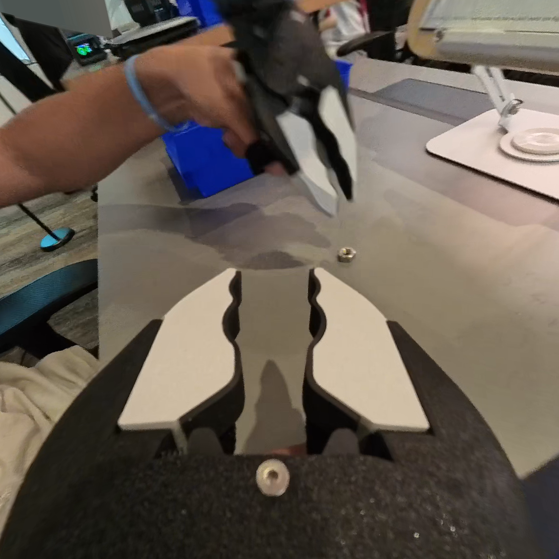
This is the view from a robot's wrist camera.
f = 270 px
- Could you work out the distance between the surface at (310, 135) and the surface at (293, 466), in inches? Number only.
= 9.0
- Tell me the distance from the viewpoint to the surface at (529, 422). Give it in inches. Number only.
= 6.8
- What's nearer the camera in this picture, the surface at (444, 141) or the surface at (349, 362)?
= surface at (349, 362)
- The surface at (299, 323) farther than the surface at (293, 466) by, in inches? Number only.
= 8.1
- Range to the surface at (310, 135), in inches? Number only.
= 8.7
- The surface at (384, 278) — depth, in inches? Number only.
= 10.7
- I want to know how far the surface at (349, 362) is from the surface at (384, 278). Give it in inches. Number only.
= 8.4
